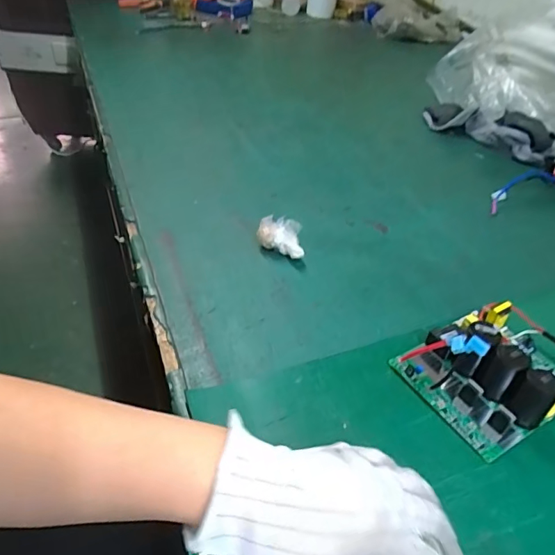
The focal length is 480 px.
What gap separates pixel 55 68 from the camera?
2.222 meters

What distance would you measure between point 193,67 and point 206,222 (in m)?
0.727

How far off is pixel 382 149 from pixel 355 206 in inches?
10.18

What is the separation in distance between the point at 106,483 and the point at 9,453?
1.99 inches

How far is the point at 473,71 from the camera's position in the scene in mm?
1135

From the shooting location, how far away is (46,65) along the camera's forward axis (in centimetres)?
223.7

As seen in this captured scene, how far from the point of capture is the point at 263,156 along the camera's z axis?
0.830 m

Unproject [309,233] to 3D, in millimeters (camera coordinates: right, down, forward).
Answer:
(43, -59, 647)

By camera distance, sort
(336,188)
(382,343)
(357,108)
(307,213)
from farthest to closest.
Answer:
(357,108) > (336,188) > (307,213) > (382,343)

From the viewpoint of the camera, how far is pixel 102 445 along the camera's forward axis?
240mm

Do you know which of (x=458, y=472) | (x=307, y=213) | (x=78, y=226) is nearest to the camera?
(x=458, y=472)

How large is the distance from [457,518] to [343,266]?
0.312 metres

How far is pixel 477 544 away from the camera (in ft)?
1.121

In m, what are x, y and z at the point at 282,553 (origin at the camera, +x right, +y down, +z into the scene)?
(0.002, 0.130, 0.225)

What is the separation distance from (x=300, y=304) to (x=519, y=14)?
38.92 inches

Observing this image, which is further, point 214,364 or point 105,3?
point 105,3

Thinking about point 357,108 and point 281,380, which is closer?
point 281,380

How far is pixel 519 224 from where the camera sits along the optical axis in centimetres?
70.2

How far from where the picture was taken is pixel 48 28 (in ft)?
6.876

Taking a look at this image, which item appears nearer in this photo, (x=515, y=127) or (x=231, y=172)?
(x=231, y=172)

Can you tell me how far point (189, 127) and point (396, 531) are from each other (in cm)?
78.1

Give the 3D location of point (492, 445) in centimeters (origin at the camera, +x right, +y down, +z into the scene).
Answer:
(18.0, 14.1, 40.4)

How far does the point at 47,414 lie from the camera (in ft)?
0.807
